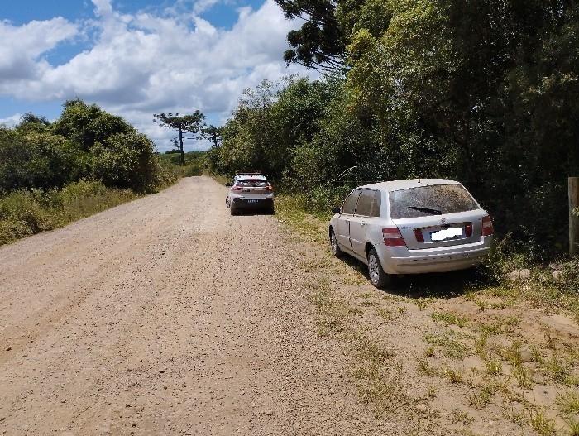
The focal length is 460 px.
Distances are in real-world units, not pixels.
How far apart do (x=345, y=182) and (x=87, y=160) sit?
21640mm

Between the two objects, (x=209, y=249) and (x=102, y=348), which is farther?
(x=209, y=249)

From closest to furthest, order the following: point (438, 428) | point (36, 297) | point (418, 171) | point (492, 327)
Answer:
point (438, 428) < point (492, 327) < point (36, 297) < point (418, 171)

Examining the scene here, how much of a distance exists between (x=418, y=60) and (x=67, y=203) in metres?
17.8

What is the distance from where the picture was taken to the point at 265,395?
3.98 meters

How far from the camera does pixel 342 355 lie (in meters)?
4.70

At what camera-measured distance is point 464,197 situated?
6.77 meters

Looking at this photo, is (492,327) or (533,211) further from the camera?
(533,211)

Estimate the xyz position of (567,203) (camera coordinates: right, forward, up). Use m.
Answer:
(4.44, 7.33, 0.23)

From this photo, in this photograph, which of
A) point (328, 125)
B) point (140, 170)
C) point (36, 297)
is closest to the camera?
point (36, 297)

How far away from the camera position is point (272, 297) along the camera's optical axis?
6867 mm

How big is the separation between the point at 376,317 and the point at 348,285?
1.55 meters

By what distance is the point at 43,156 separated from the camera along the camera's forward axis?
26016 millimetres

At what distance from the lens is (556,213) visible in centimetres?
743

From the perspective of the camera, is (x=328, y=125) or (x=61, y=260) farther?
(x=328, y=125)

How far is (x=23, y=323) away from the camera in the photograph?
618 cm

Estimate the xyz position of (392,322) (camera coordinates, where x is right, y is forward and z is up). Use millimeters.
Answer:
(1256, 5586, -1271)

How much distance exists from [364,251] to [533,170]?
11.8 ft

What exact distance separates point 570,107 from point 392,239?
3.23m

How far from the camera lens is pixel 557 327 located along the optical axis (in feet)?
16.3

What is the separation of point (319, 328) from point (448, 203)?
2.73m

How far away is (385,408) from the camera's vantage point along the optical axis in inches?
143

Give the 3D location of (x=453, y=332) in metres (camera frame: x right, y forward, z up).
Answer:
(1.83, 5.09, -1.28)
